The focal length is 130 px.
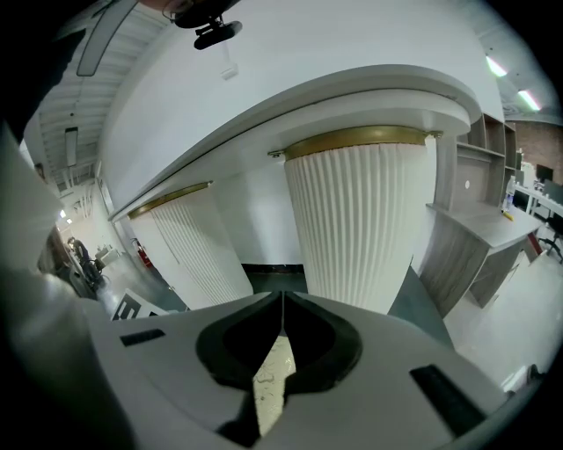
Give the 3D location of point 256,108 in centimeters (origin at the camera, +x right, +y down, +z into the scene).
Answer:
(-2.3, -10.5, 9.5)

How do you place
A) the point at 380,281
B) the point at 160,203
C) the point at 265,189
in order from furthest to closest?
the point at 265,189 → the point at 160,203 → the point at 380,281

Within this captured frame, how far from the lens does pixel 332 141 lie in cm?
14.0

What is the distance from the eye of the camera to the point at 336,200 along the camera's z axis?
0.573ft

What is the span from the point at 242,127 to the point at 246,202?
67.1 cm

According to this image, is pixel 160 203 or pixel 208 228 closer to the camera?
pixel 160 203

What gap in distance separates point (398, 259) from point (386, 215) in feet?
0.30

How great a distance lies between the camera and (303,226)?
10.13 inches

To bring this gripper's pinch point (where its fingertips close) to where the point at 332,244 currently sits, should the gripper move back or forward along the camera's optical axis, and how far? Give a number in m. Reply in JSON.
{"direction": "forward", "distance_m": 0.113}

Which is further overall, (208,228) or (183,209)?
(208,228)

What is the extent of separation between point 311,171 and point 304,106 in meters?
0.09

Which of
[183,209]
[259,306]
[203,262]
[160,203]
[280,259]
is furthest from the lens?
[280,259]

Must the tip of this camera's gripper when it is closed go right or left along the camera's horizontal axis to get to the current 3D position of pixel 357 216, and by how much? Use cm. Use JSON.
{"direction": "right", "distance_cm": 11.0}

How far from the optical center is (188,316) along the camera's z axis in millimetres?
59

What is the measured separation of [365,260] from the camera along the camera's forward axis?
195mm

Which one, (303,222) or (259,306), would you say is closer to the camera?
(259,306)

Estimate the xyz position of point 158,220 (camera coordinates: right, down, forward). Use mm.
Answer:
(-429, -18, 363)

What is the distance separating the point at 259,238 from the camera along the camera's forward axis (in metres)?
0.87

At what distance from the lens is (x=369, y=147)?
12.1cm

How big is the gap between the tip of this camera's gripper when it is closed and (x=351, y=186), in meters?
0.15

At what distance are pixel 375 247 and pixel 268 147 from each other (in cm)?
21.8

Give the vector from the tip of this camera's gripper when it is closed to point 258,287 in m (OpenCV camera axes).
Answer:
(-0.164, 0.388, 0.769)

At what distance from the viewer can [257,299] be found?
0.301 ft

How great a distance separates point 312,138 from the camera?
155 millimetres

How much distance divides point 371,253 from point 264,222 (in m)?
0.67

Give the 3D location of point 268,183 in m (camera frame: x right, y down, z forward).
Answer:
(-0.073, -0.224, 0.688)

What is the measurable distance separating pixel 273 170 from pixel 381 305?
682 mm
